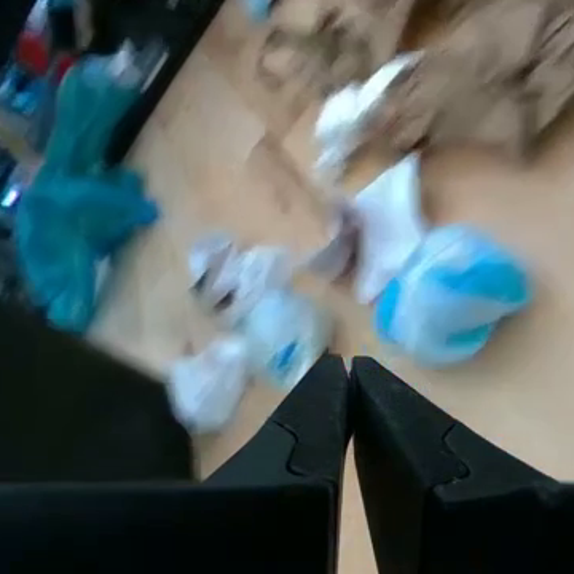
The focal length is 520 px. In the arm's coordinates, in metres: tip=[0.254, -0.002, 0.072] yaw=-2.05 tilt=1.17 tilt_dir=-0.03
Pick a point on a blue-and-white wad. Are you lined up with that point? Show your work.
Blue-and-white wad: at (450, 292)
Spot straight below the gripper: (542, 466)
Error right in the image ≈ 0.000 m
Error up in the image ≈ 0.048 m
Image right, in the arm's axes = (cos(yaw), sin(yaw)) = (cos(-2.05), sin(-2.05)) = (-0.461, -0.887)
Image up, in the arm's axes = (-sin(yaw), cos(yaw)) = (0.887, -0.461)
Move = error right × image right + error up × image up = 0.000 × (-0.461, -0.887) + 0.048 × (0.887, -0.461) = (0.043, -0.022) m
New position = tip + move = (0.254, -0.002) + (0.043, -0.022) = (0.297, -0.024) m
Length of the move = √(0.043² + (-0.022)²) = 0.048 m
Lined up (within 0.02 m)? 0.048 ≥ 0.02, so no
